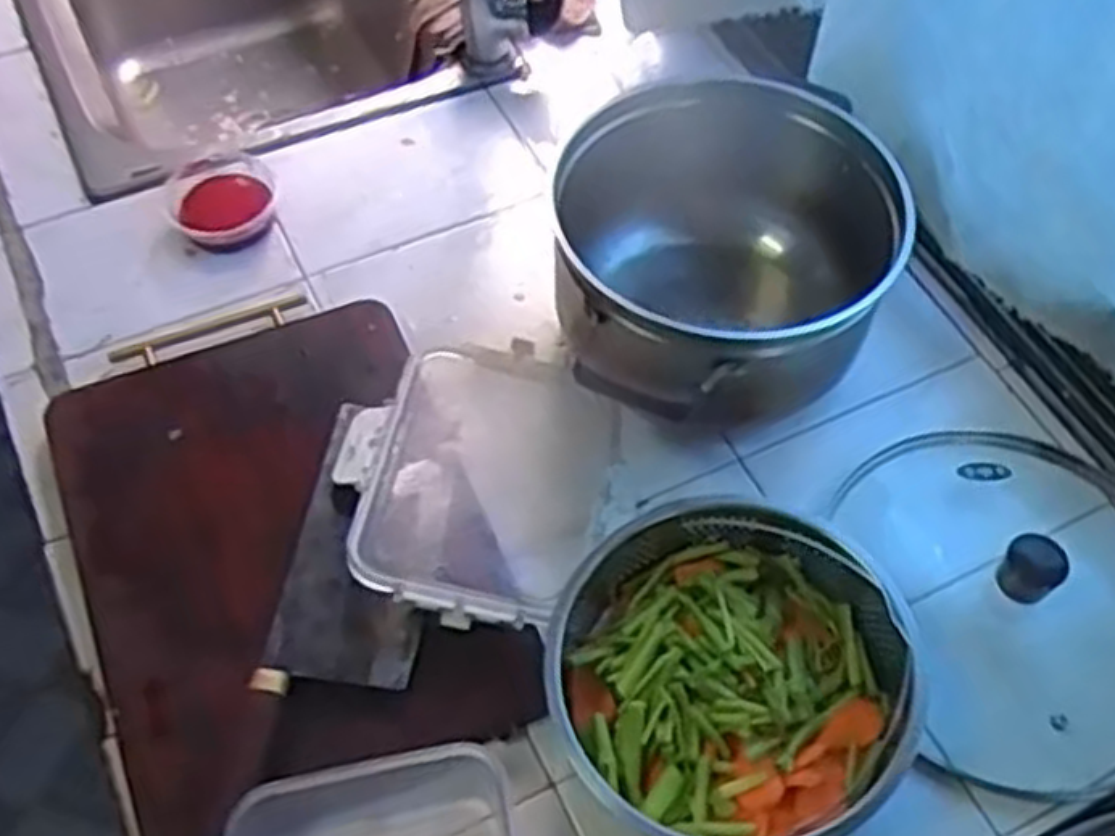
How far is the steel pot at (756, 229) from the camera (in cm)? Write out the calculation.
Opposite edges: (554, 245), (914, 245)
True size ≈ 25.5 cm
Size in pixels = 914 - 554 = 360 px
Focal length ≈ 1120 px
Distance = focal length × true size / size in pixels = 1120 × 25.5 / 360 = 79.3 cm
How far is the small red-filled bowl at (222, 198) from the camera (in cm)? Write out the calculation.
Opposite edges: (168, 205), (277, 205)
True size ≈ 8.7 cm
Size in pixels = 277 - 168 = 109 px
Distance = focal length × true size / size in pixels = 1120 × 8.7 / 109 = 89.4 cm
